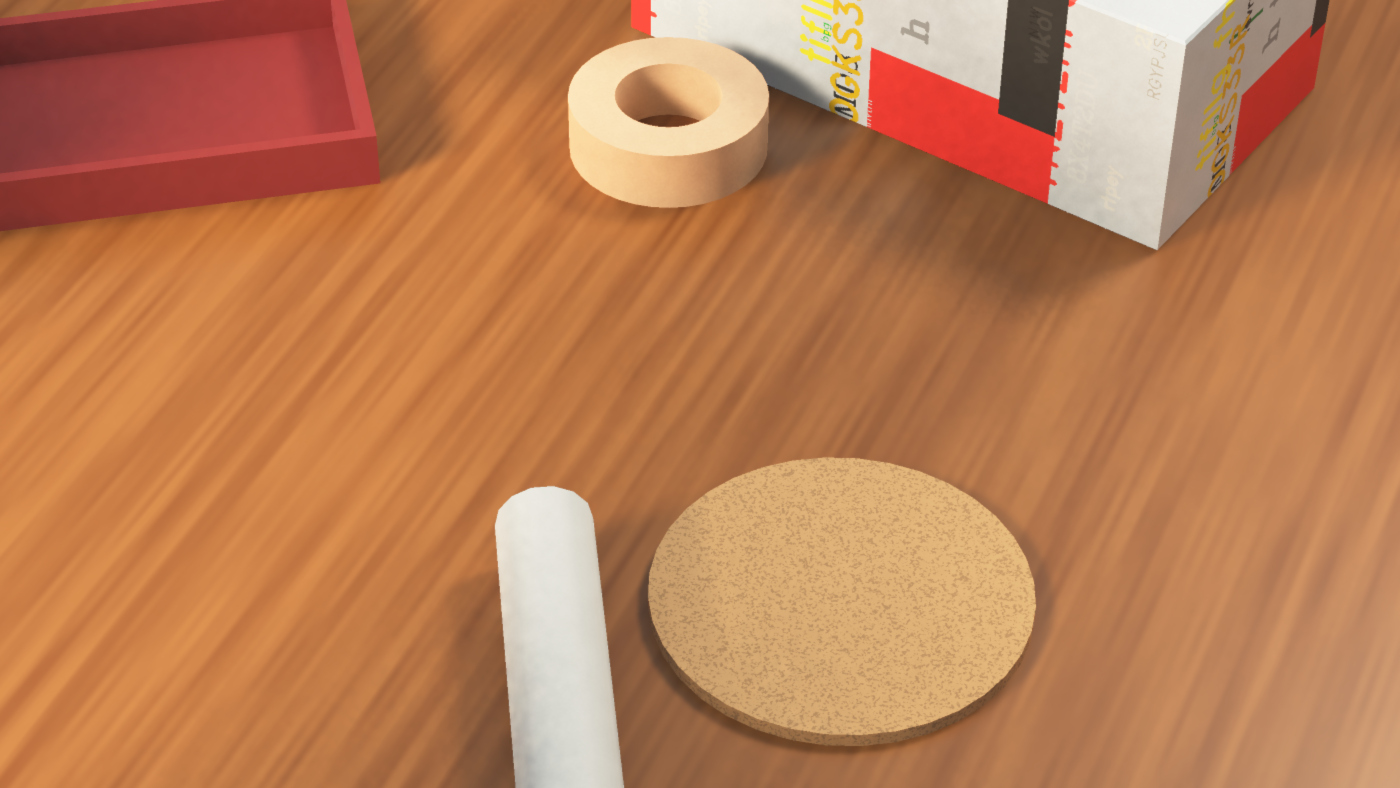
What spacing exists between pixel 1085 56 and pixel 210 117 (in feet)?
0.868

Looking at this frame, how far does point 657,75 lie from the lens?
901 mm

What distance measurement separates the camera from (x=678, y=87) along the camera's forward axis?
2.965 feet

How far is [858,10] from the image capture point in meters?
0.881

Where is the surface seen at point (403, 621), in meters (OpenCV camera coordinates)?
(-0.075, 0.057, 0.751)

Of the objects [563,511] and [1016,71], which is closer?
[563,511]

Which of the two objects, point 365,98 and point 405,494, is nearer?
point 405,494

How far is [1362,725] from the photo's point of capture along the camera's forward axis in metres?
0.727

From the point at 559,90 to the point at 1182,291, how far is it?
0.204 metres

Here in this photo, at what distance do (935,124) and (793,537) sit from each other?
0.173 metres

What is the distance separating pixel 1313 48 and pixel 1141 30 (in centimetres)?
10.7

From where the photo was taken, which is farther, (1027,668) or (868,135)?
(868,135)

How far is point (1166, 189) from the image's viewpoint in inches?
33.38

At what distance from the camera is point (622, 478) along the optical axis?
79.1 centimetres

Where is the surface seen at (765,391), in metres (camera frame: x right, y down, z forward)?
(0.018, -0.001, 0.817)

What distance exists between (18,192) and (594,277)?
16.8cm

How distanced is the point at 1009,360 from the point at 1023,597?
9.6 centimetres

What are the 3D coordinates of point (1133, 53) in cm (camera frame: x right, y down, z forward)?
(12.0, -9.4, 82.7)

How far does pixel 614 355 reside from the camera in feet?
2.715

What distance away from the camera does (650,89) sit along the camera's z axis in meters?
0.903

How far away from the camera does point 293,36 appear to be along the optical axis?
93.5 centimetres
